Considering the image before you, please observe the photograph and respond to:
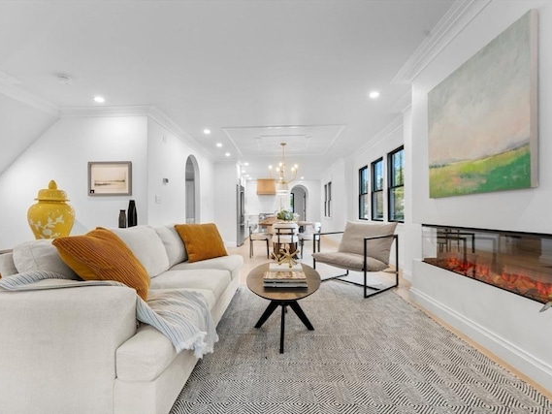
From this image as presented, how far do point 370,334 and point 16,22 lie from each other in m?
3.84

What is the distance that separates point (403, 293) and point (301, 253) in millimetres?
3096

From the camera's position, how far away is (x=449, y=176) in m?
2.57

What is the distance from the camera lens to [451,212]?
262cm

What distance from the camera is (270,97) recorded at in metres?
3.90

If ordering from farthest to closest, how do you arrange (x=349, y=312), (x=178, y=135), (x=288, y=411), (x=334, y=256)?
(x=178, y=135) → (x=334, y=256) → (x=349, y=312) → (x=288, y=411)

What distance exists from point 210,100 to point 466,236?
132 inches

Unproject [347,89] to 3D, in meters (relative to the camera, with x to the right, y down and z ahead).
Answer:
(0.90, -1.47, 3.70)

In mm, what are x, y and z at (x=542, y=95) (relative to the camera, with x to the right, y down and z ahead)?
(1500, -629, 1703)

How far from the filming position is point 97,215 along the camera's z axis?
429 centimetres

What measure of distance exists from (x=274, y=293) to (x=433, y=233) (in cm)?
179

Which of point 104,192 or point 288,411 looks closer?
point 288,411

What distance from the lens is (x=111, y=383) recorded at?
123 cm

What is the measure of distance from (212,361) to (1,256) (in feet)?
4.56

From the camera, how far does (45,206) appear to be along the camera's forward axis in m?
2.88

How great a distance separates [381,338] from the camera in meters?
2.35

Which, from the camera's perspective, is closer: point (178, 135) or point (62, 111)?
point (62, 111)

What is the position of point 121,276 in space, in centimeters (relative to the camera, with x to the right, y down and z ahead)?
(-87, 40, 162)

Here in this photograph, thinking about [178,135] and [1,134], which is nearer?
[1,134]

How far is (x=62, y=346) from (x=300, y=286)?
4.95ft

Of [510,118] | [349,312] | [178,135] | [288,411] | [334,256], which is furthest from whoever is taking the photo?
[178,135]

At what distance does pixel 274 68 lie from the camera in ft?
10.2

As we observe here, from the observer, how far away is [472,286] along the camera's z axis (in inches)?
93.4
